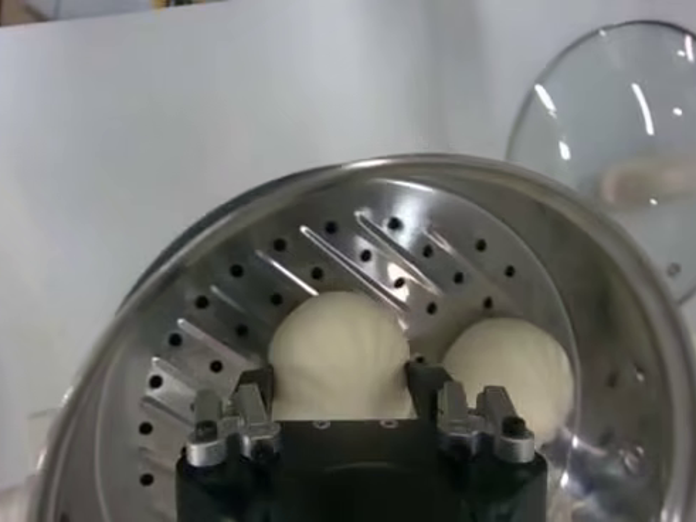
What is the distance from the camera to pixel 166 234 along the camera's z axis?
1.180 ft

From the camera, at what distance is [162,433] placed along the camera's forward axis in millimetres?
232

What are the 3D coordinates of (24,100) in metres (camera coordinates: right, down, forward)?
(-0.233, -0.116, 0.323)

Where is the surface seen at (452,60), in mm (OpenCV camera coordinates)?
(91, -175, 416)

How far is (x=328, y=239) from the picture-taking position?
9.56 inches

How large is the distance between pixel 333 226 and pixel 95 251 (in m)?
0.214

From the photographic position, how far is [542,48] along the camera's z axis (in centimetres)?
44.0

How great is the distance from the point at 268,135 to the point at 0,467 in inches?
13.23

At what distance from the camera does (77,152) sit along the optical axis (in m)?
0.337

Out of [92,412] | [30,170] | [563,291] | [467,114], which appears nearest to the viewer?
[92,412]

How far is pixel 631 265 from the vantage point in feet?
0.741

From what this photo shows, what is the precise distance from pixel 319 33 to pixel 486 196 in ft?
0.728

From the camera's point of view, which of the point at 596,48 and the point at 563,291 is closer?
the point at 563,291

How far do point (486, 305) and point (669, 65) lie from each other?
1.256 ft

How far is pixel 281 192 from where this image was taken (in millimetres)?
170

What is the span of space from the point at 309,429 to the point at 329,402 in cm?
5.3

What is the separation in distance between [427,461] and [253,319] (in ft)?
0.393

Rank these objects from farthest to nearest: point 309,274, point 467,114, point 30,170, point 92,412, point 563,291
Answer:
point 467,114
point 30,170
point 563,291
point 309,274
point 92,412

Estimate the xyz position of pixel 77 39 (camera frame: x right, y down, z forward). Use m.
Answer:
(-0.197, -0.161, 0.330)

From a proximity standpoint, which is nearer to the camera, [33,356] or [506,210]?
[506,210]

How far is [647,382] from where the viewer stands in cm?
24.6

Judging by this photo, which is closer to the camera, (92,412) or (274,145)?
(92,412)

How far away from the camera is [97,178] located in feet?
1.124
